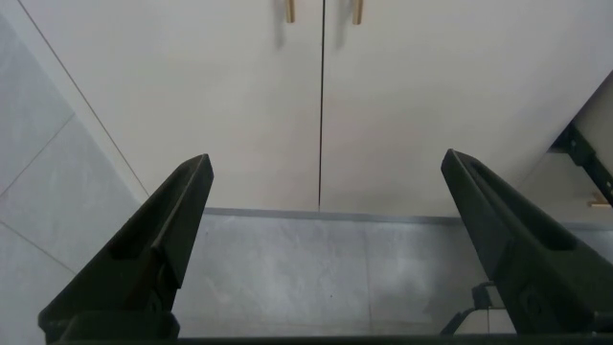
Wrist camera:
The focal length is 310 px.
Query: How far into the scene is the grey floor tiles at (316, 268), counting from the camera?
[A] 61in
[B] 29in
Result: [B] 29in
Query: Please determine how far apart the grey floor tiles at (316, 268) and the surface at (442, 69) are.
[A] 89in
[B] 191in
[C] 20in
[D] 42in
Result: [C] 20in
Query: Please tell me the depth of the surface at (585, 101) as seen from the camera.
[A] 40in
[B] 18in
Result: [B] 18in
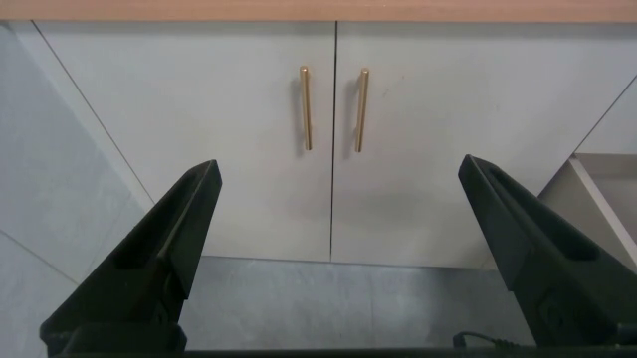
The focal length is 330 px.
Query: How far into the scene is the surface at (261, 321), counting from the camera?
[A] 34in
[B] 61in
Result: [A] 34in
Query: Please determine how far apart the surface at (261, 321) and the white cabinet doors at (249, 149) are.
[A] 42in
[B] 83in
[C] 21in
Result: [C] 21in
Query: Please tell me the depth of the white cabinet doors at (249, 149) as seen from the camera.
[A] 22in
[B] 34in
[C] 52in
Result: [A] 22in
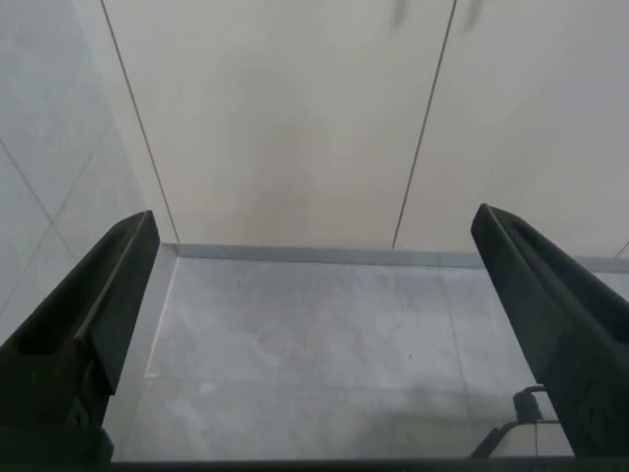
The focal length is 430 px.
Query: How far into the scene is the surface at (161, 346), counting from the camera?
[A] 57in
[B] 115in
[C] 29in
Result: [C] 29in
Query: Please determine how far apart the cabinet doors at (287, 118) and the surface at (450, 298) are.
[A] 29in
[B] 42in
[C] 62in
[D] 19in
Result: [D] 19in
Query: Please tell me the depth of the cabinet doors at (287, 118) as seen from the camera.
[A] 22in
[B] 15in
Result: [A] 22in
